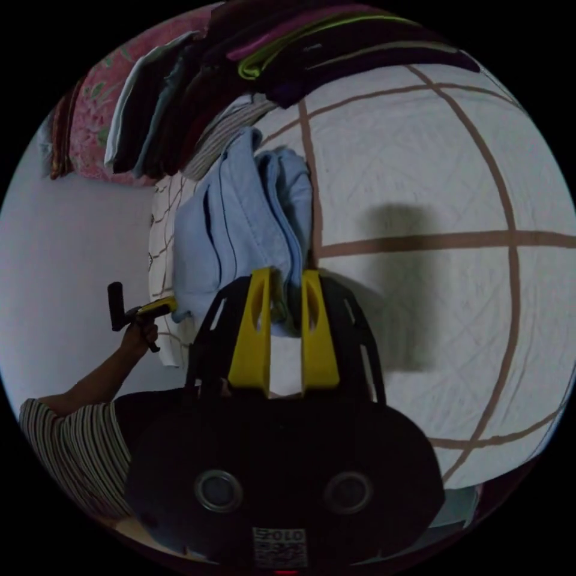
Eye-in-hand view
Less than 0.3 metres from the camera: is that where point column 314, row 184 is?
yes

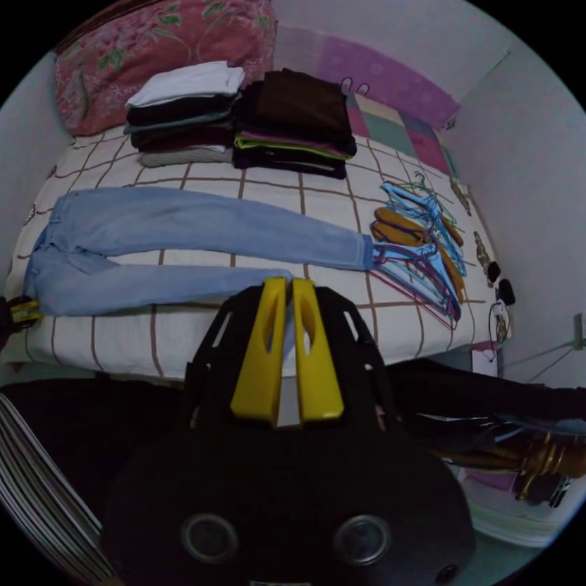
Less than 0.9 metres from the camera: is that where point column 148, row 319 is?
yes

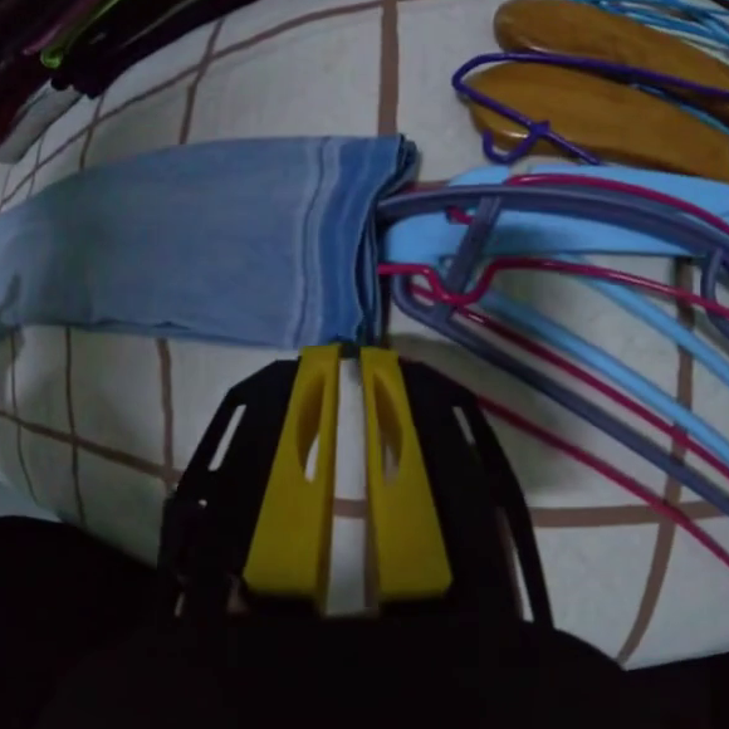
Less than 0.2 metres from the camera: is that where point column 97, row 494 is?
no

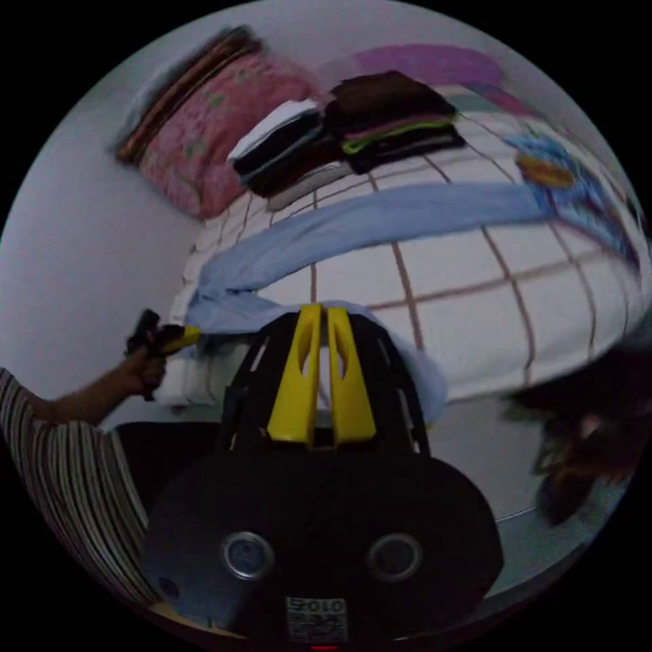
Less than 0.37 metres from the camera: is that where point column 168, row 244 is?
no

